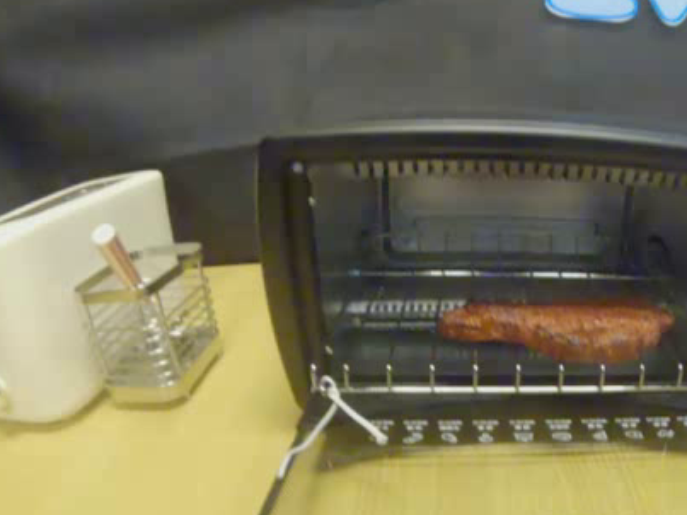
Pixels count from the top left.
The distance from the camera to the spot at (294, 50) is 64.9 centimetres.
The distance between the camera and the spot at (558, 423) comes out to 28.3 centimetres.
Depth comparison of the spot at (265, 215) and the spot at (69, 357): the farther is the spot at (69, 357).
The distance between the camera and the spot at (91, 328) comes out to 41.6 centimetres.
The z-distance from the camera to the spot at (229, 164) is 70.2 centimetres.
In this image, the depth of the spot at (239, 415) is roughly 39.0 centimetres.
